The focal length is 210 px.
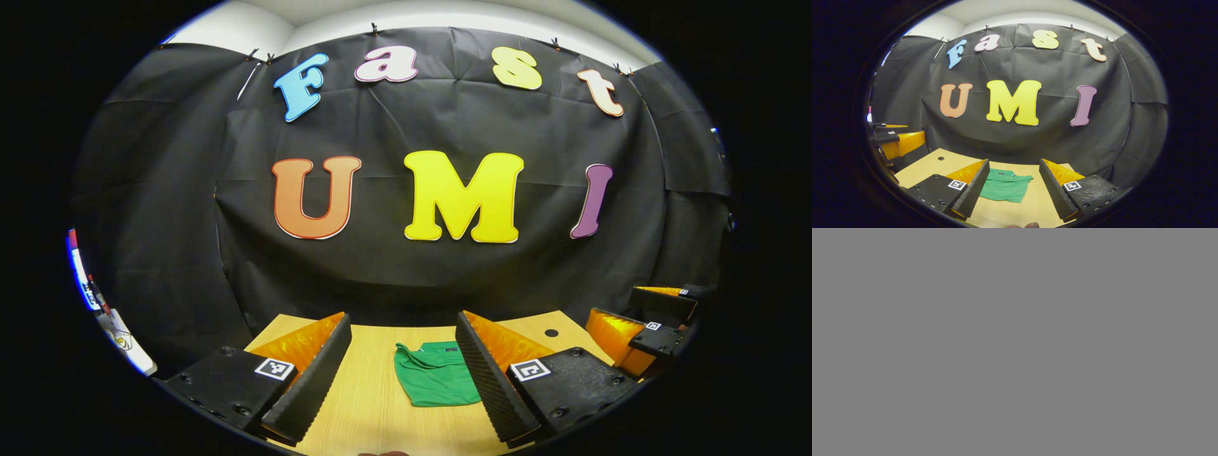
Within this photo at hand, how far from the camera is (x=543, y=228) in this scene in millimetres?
501

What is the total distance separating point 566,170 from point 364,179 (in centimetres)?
61.9

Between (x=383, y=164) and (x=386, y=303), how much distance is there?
0.46 metres

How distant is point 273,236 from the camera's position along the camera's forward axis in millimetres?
529

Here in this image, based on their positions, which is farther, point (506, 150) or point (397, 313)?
point (397, 313)

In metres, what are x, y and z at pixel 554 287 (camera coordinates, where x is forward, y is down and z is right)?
(0.555, 0.225, 0.539)

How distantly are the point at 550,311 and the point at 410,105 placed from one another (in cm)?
94.5

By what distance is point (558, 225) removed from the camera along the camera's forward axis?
0.49m

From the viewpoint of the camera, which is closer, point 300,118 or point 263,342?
point 263,342

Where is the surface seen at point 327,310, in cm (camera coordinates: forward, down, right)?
(58.2, 29.2, -25.1)

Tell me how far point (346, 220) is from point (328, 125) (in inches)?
13.14

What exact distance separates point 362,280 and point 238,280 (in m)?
0.49

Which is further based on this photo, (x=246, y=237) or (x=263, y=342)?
(x=246, y=237)

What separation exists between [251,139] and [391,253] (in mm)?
650

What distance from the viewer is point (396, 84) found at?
1.579 feet

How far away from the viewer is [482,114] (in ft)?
1.56

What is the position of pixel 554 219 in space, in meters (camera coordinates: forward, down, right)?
(0.487, -0.040, 0.451)

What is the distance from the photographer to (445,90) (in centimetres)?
47.5

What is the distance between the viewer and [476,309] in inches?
22.65

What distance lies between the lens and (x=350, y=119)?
0.50 m

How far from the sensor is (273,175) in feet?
1.67
